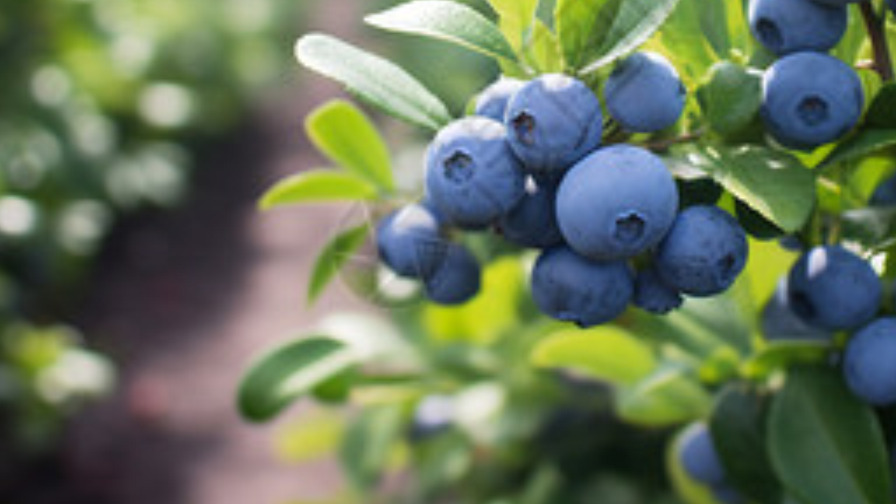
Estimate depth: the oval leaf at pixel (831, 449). Its depth is about 8.6 inches.
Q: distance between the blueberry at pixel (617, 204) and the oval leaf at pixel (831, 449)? ~2.8 inches
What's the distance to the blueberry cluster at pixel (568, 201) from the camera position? It's roughly 6.8 inches from the lens.
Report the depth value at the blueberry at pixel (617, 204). 6.7 inches or so.
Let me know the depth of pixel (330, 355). Looks like 10.0 inches.
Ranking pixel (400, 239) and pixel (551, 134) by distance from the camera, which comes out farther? Probably pixel (400, 239).
